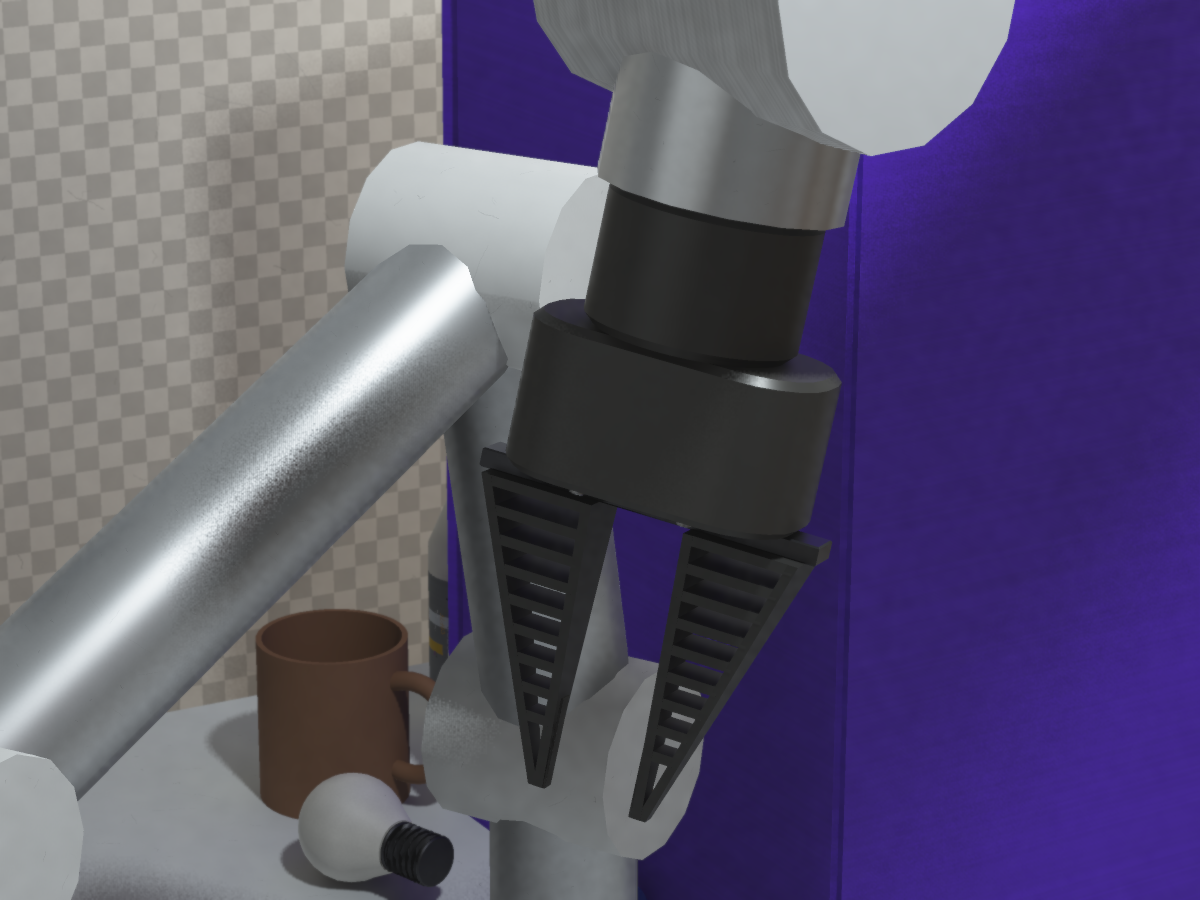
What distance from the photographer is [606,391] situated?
0.943m

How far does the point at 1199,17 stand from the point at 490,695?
16.27 inches

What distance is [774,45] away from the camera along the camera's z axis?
2.873 ft

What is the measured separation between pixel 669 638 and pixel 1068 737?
50.9cm

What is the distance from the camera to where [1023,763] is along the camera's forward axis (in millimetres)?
1427

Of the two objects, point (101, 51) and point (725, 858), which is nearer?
point (725, 858)

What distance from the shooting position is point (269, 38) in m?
2.011

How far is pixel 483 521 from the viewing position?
1205 mm

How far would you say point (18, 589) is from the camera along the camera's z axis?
2.034 m

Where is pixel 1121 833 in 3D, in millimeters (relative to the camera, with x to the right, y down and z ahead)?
(233, 171, 1471)

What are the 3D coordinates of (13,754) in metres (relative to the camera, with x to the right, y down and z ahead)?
(-0.182, 0.095, 1.025)

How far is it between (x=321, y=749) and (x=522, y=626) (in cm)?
68.3

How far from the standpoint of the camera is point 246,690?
2130 mm

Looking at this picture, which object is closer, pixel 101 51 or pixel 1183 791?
pixel 1183 791

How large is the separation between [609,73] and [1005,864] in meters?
0.595

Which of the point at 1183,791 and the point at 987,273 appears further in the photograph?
the point at 1183,791

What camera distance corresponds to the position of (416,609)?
2174 mm
